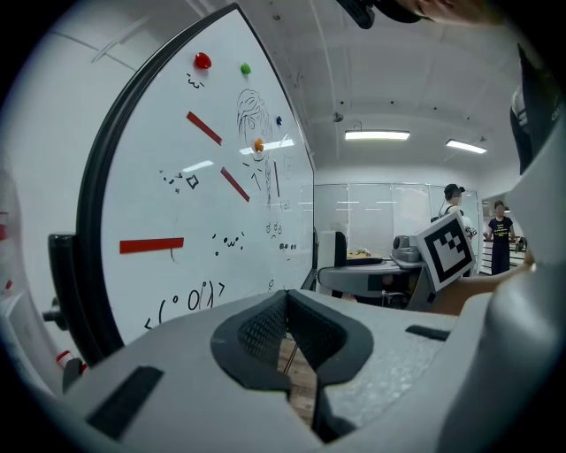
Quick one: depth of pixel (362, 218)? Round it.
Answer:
Approximately 112 inches.
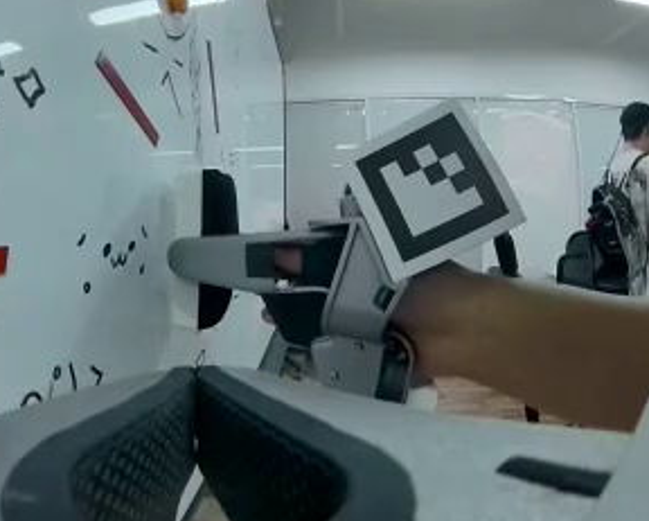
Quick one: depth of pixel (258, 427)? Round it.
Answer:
Approximately 3 inches.
